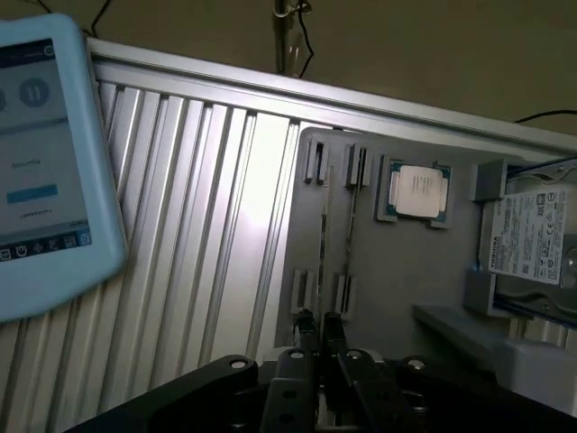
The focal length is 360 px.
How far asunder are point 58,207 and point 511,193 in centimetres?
35.0

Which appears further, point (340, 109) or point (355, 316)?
point (340, 109)

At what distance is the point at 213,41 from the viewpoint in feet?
3.846

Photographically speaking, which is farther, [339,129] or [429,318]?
[339,129]

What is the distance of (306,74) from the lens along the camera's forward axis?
1175 mm

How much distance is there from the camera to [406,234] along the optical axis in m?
0.307

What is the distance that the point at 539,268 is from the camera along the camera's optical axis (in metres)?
0.230

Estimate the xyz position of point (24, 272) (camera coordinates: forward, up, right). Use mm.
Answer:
(271, -40, -203)

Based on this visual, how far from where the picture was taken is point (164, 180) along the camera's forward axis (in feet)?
1.023

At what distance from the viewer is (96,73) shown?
313 millimetres

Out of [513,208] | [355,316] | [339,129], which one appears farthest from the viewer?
[339,129]

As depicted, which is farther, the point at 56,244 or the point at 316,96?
the point at 316,96

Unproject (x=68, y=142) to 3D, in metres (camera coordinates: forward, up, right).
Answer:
(0.272, 0.061, -0.169)

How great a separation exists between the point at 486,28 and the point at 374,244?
1.291 metres

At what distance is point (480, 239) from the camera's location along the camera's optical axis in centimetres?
30.8

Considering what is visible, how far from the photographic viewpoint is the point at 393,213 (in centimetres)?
29.7

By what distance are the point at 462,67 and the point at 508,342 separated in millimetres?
1274

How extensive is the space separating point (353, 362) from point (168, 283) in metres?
0.242

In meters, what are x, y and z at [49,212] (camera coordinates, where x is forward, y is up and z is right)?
(0.273, 0.006, -0.186)

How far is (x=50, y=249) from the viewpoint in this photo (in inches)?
10.74

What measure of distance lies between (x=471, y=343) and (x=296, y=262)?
144 mm

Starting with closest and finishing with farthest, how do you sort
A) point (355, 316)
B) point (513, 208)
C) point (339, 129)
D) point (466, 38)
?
point (513, 208) → point (355, 316) → point (339, 129) → point (466, 38)

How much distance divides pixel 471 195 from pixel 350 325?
0.509 ft
